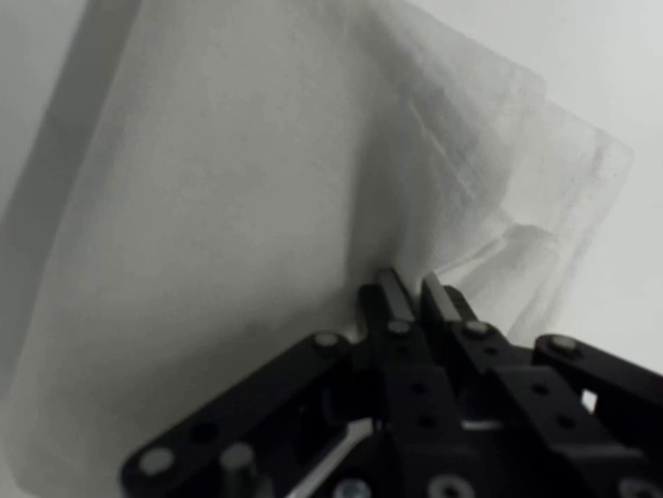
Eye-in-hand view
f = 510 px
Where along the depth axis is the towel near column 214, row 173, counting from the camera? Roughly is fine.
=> Approximately 6 inches
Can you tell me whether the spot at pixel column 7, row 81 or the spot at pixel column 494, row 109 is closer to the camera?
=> The spot at pixel column 7, row 81
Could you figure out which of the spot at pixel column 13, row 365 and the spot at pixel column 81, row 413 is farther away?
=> The spot at pixel column 81, row 413
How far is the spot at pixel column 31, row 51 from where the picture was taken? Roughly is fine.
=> Approximately 5 inches
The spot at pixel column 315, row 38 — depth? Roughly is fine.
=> Approximately 6 inches
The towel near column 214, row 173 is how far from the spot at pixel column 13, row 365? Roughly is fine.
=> Approximately 3 inches
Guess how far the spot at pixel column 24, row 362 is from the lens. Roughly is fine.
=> Approximately 6 inches
